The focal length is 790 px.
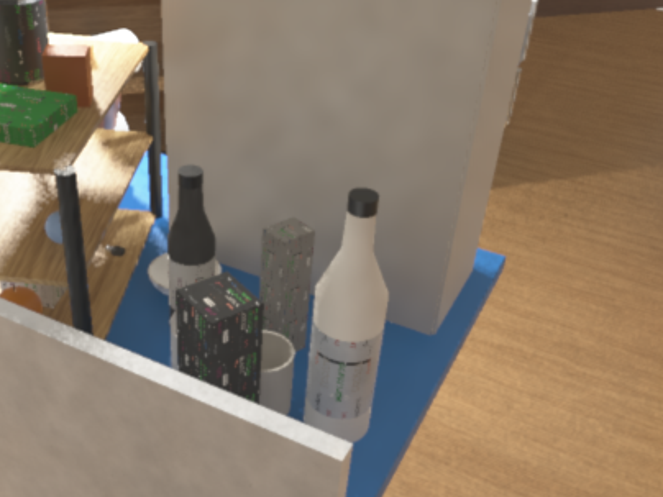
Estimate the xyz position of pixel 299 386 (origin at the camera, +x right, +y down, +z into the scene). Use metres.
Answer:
(-0.040, 0.170, 0.969)

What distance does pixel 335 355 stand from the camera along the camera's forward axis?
826mm

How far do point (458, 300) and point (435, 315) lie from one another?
10.0 centimetres

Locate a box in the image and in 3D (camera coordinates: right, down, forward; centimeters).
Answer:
[286,279], at (-5.4, 3.7, 94.0)

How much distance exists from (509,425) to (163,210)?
38.73 inches

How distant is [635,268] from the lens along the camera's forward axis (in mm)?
2439

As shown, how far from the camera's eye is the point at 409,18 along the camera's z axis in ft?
2.907

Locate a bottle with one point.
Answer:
(189,235)

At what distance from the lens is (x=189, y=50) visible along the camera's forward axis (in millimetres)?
1026

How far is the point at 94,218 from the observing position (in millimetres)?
978

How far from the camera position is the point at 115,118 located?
50.14 inches

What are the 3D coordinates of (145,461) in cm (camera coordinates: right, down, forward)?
(-17.0, 19.5, 71.1)

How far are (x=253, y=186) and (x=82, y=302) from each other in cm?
31.4

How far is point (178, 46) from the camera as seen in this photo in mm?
1031

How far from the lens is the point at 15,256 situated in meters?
0.894

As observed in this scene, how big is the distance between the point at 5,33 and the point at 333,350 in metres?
0.540
